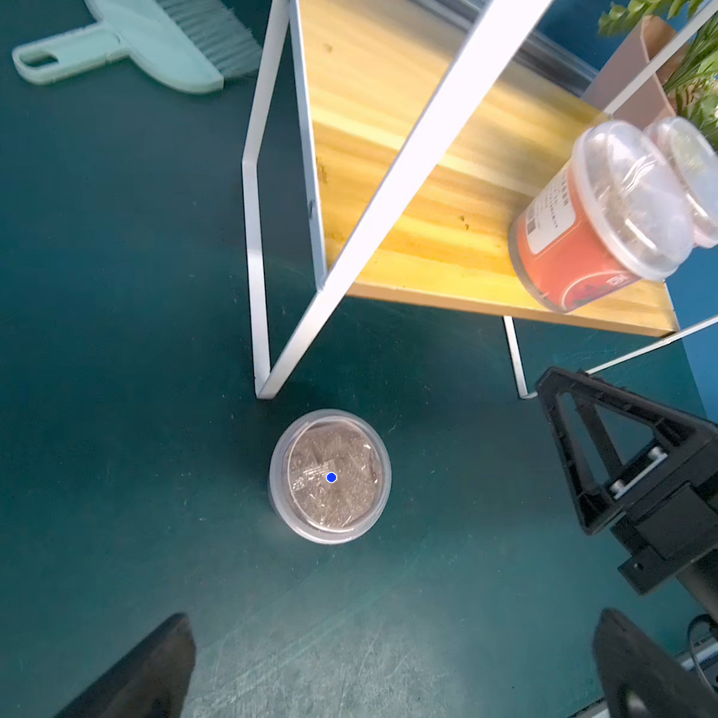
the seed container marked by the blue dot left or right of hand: left
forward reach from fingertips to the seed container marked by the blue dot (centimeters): 13.5
